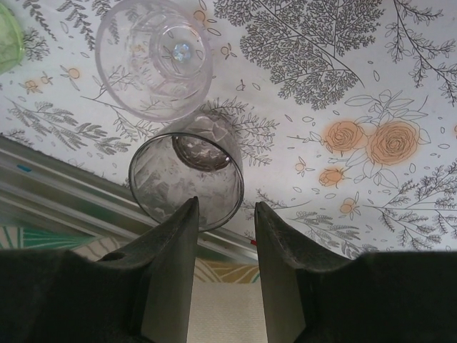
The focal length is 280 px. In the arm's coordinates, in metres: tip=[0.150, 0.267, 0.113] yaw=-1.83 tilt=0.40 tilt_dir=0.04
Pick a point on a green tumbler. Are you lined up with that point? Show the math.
Green tumbler: at (11, 41)
Spot straight below the gripper: (243, 137)
Error right in the image ≈ -0.181 m
Error up in the image ≈ 0.073 m
Image right, in the arm's axes = (cos(yaw), sin(yaw)) = (cos(-1.83), sin(-1.83)) = (-0.256, -0.967)
Image up, in the arm's axes = (-sin(yaw), cos(yaw)) = (0.967, -0.256)
Move = error right × image right + error up × image up = -0.181 × (-0.256, -0.967) + 0.073 × (0.967, -0.256) = (0.117, 0.156) m
New position = tip + move = (0.150, 0.267) + (0.117, 0.156) = (0.267, 0.423) m
Distance to move = √(0.117² + 0.156²) = 0.195 m
Lined up (within 0.02 m)? 0.195 ≥ 0.02, so no
